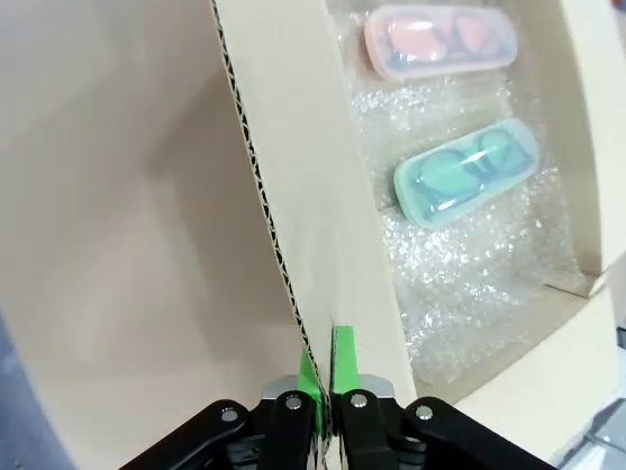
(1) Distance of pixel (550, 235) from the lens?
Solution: about 292 mm
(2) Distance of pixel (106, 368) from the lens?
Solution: about 256 mm
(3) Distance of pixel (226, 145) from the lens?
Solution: about 271 mm
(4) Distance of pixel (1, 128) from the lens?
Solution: about 209 mm
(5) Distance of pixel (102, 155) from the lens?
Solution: about 240 mm
